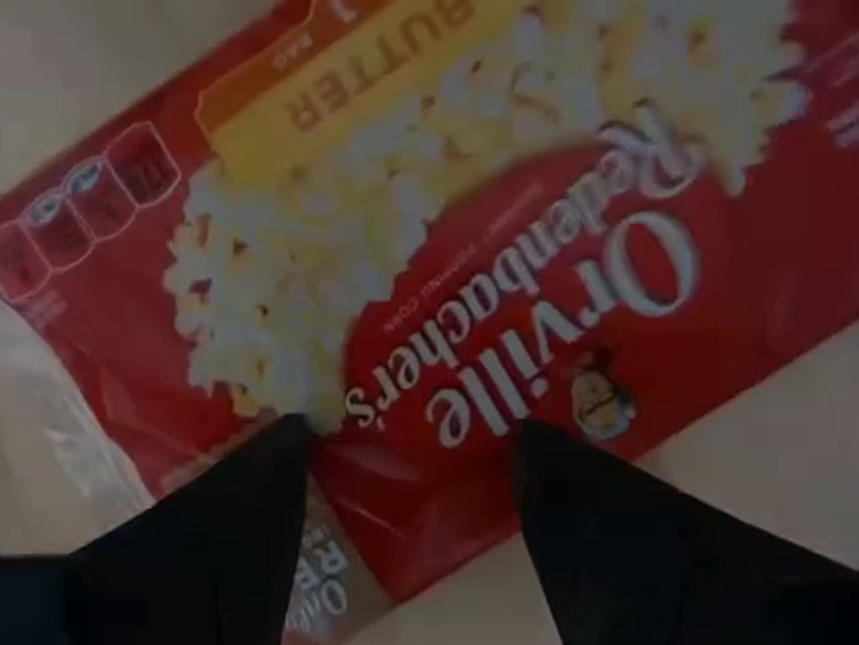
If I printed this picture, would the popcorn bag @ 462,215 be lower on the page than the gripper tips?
no

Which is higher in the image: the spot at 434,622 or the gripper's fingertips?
the gripper's fingertips

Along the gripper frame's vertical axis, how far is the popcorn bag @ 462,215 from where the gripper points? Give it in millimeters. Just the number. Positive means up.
40

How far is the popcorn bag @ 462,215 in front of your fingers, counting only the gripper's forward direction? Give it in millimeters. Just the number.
11

